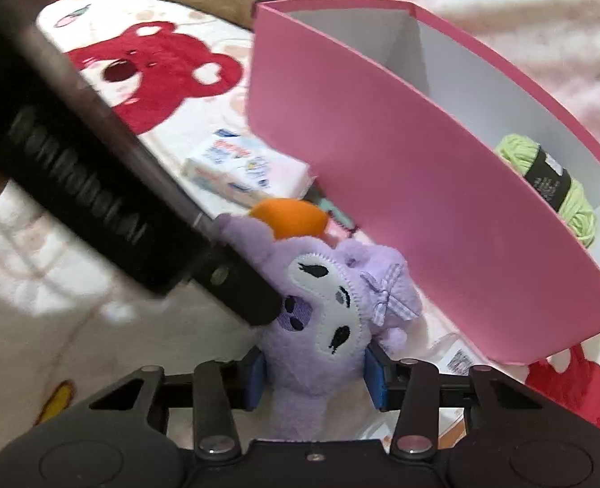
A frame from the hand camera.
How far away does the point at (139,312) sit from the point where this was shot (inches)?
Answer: roughly 6.8 inches
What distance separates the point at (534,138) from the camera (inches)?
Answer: roughly 9.8 inches
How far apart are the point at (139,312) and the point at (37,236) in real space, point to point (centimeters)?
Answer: roughly 10.6 centimeters
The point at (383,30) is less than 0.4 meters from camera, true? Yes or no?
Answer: yes
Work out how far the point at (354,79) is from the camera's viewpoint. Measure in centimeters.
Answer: roughly 15.7 centimeters
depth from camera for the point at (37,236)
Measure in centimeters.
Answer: roughly 18.4 centimeters
